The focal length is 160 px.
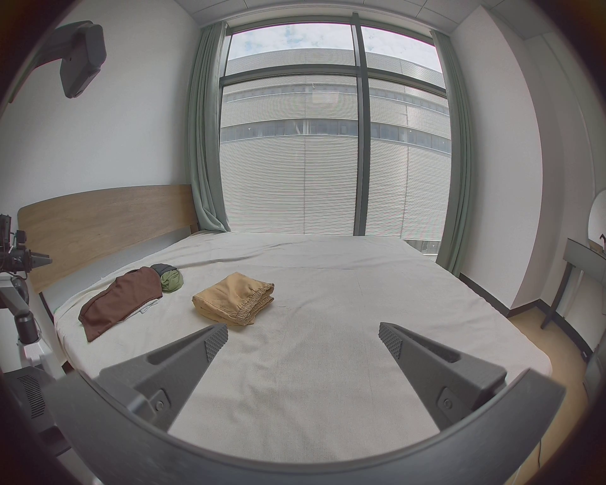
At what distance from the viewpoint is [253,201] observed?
1.48 m

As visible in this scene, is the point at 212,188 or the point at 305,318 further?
the point at 212,188

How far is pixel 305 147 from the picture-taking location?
135.5 centimetres

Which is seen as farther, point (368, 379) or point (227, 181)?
point (227, 181)

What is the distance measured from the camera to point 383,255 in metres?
0.96

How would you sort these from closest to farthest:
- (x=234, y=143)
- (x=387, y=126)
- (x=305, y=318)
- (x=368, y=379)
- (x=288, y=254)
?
1. (x=368, y=379)
2. (x=305, y=318)
3. (x=288, y=254)
4. (x=387, y=126)
5. (x=234, y=143)

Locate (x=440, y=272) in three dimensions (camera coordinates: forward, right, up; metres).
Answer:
(0.721, 0.752, -0.162)

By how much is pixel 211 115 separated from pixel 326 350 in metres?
1.85

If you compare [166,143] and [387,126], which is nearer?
[166,143]

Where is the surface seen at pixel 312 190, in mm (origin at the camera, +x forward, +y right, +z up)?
(1450, 92, 479)

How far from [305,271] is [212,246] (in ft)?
2.42

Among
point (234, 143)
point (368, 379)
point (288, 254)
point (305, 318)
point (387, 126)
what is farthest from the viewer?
point (234, 143)

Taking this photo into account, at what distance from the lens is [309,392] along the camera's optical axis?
25.7cm

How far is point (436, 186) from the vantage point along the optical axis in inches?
49.12

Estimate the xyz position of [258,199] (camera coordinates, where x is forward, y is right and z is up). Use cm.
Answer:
(147.1, -41.0, 40.9)

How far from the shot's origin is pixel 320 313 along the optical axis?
1.602 feet

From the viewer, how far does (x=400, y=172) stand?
1.28m

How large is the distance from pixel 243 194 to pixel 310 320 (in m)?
1.34

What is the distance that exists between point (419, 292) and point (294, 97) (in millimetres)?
1790

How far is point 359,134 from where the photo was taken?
1.26 metres

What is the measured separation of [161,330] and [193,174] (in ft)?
4.51

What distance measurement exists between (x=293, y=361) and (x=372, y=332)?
23.1cm

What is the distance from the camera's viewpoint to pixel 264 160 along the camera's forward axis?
54.59 inches
